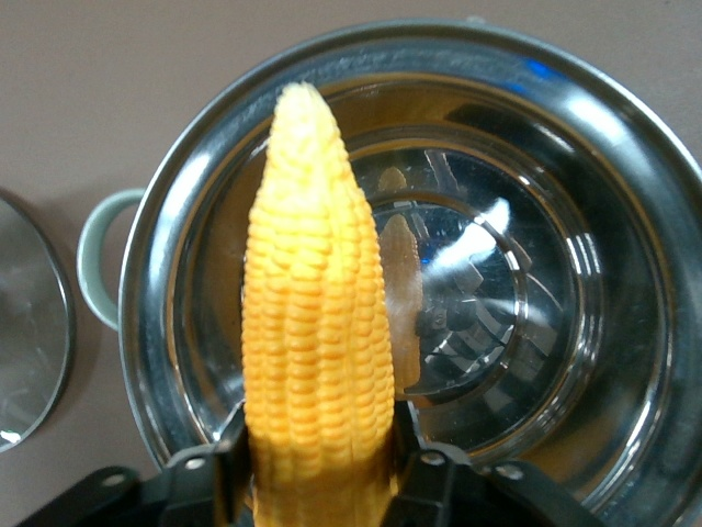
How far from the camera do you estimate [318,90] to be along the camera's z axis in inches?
7.56

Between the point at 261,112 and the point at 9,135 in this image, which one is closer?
the point at 261,112

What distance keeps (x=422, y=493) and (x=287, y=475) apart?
5.2cm

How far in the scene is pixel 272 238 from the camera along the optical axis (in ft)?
0.396

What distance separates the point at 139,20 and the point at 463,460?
0.370 meters

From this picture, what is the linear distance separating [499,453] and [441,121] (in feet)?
0.663

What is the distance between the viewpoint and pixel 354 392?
130 millimetres

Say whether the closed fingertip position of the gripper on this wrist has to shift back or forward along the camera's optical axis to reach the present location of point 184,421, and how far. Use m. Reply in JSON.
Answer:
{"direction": "forward", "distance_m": 0.038}

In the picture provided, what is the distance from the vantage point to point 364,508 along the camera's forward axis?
0.134 meters

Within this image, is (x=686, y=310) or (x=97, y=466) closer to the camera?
(x=686, y=310)

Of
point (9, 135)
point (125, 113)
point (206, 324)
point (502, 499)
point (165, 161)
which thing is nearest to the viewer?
point (502, 499)

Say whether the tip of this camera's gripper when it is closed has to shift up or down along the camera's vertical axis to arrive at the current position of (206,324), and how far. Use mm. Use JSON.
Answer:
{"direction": "up", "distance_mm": 28}

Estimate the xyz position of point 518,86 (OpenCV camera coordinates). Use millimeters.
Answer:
(74, -80, 189)

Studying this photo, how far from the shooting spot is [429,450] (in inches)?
4.63

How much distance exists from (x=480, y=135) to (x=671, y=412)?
16.7cm

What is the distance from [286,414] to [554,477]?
0.600ft

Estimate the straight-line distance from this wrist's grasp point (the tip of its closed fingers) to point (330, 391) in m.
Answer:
0.043

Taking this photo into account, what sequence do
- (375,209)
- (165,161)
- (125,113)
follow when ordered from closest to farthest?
(165,161)
(375,209)
(125,113)

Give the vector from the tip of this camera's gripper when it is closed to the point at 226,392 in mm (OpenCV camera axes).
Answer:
(-57, 8, 63)

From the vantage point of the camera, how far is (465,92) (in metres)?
0.199

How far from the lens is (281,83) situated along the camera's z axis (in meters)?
0.187

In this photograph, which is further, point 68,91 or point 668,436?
point 68,91

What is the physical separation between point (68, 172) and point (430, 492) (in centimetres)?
37.3

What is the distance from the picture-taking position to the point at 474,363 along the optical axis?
27.4cm

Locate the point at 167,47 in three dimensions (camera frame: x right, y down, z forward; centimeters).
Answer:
(-14.0, -16.3, 31.6)

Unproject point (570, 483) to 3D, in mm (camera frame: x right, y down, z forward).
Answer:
(116, 116, 224)

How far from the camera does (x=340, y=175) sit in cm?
12.5
